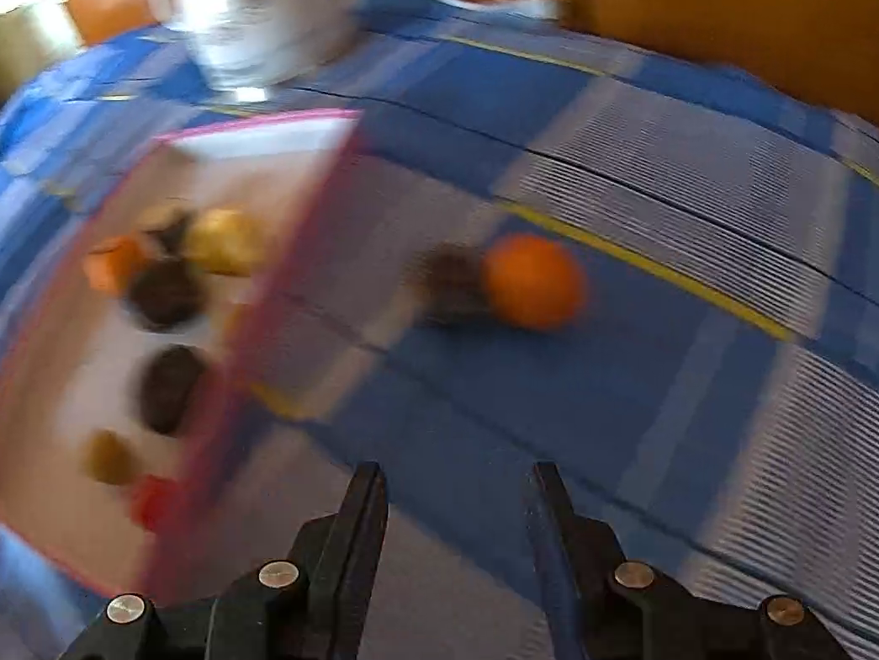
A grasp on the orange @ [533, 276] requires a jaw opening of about 43mm.
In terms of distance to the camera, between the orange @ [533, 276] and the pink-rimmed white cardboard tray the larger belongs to the pink-rimmed white cardboard tray.
